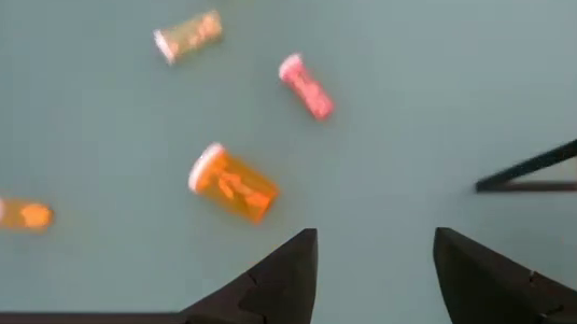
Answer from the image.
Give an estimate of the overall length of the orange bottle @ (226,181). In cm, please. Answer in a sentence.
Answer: Along its longest axis, the orange bottle @ (226,181) measures 7.2 centimeters.
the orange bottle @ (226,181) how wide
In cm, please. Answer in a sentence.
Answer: Side to side, the width of the orange bottle @ (226,181) is about 4.1 centimeters.
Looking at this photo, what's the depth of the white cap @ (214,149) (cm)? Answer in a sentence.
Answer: Relative to the camera, the white cap @ (214,149) sits at a depth of 30.3 centimeters.
